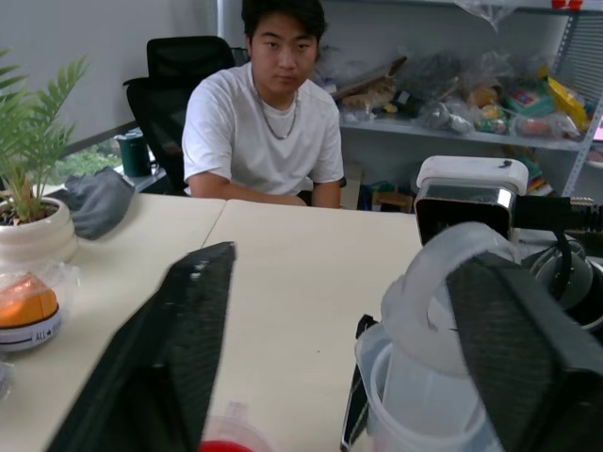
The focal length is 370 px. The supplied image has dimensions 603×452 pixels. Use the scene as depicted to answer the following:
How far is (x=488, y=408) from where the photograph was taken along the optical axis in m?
0.08

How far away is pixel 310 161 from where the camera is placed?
3.540 feet

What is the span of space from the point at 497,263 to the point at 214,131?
88.5cm

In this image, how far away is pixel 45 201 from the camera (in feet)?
1.60

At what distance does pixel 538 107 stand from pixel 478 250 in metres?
1.57

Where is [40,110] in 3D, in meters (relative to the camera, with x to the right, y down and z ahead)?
(-0.280, -0.128, 0.395)

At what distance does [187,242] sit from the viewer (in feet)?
1.81

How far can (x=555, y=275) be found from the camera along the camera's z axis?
0.23 metres

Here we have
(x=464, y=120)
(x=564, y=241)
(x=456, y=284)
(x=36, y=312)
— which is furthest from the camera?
(x=464, y=120)

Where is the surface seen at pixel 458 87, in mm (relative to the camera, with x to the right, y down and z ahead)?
(644, -579, 1497)

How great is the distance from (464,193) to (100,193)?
1.904ft

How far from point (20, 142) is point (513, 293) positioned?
0.48 meters

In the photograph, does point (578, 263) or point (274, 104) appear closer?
point (578, 263)

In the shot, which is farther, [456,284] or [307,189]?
[307,189]

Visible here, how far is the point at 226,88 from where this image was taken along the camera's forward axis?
0.92 meters

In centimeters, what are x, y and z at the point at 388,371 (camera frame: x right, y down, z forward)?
(3.5, 5.6, 14.5)

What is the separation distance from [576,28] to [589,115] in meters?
0.38

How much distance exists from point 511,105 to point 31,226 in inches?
61.62

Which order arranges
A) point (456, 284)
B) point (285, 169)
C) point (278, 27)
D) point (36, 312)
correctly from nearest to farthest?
1. point (456, 284)
2. point (36, 312)
3. point (278, 27)
4. point (285, 169)

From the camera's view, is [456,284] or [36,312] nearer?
[456,284]

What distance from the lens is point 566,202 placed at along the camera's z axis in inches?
5.88

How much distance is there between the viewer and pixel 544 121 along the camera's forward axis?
1319 mm

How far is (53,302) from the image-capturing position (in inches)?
14.43
